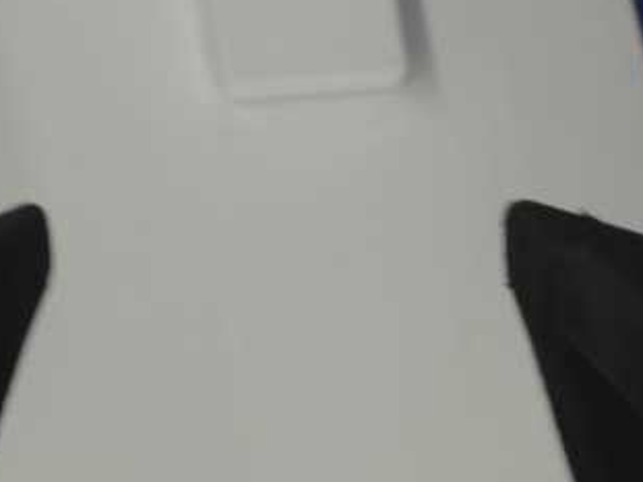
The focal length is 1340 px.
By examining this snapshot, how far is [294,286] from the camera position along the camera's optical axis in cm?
40.1

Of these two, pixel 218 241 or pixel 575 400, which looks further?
pixel 218 241

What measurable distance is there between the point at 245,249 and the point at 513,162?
88 mm

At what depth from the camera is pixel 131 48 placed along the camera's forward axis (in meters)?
0.423

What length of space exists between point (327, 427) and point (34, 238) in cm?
24.5

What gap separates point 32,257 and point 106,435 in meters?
0.242

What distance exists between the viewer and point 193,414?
1.272ft

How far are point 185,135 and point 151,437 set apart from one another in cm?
9.4

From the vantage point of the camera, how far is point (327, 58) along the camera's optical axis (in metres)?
0.421

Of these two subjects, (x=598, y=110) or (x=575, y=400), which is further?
(x=598, y=110)

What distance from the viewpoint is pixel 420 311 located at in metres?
0.400

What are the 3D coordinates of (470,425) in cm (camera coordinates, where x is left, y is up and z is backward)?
(-4.3, -5.3, -39.0)

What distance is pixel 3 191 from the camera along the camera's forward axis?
1.333 feet

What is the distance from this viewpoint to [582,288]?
128 mm

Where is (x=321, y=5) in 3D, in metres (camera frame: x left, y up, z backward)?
(0.000, 0.075, -0.425)

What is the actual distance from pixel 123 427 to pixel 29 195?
7.7 centimetres

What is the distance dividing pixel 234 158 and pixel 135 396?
0.079 metres

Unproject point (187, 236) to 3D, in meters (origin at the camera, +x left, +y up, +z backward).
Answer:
(0.041, 0.001, -0.405)

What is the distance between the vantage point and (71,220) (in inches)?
15.94

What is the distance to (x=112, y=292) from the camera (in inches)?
15.68

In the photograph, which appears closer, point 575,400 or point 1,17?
point 575,400
